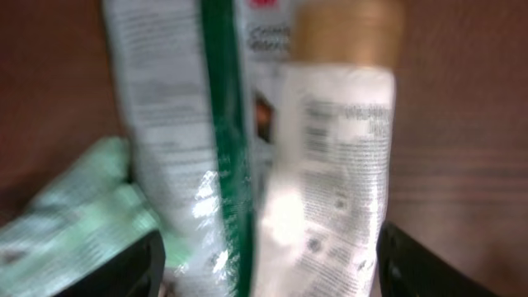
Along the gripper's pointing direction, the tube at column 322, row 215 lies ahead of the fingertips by 5 cm.
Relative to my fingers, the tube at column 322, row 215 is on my right.
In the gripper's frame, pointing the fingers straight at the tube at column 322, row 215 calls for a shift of 3 cm to the right and 3 cm down.
